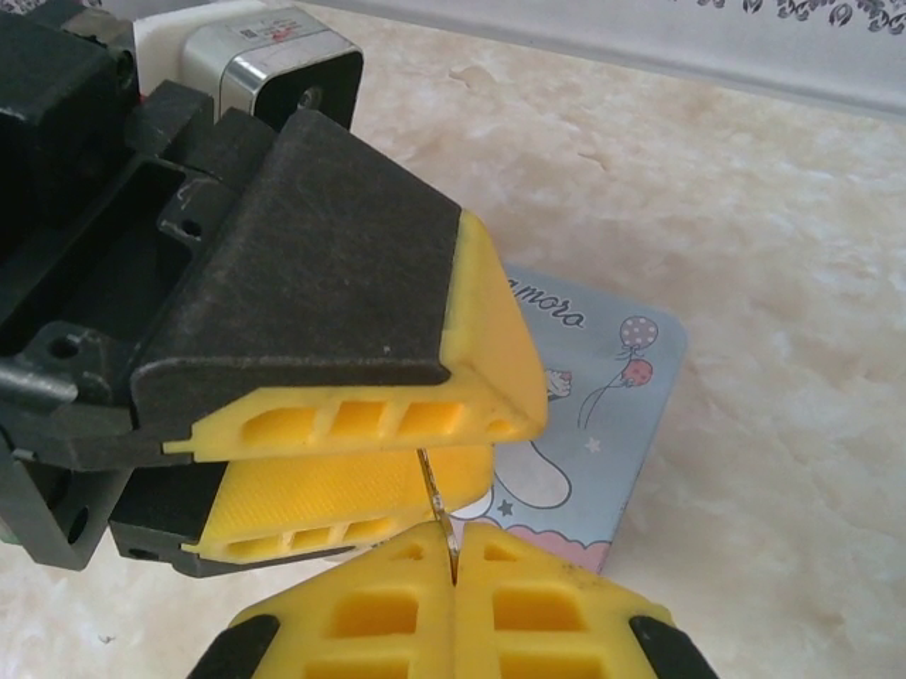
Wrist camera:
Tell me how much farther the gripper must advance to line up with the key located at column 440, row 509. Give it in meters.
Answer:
Approx. 0.020 m.
